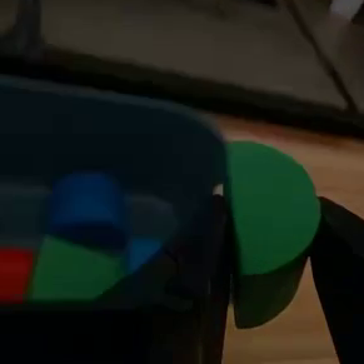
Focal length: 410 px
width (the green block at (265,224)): 18 mm
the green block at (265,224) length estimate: 42 mm
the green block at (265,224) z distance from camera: 88 mm
